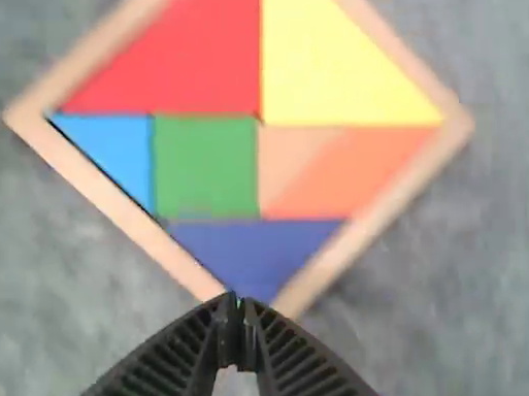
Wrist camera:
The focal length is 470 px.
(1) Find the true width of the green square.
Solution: roughly 3.4 centimeters
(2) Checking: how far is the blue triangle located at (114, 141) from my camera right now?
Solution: roughly 15.5 centimeters
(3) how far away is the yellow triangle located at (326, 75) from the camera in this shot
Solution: roughly 16.3 centimeters
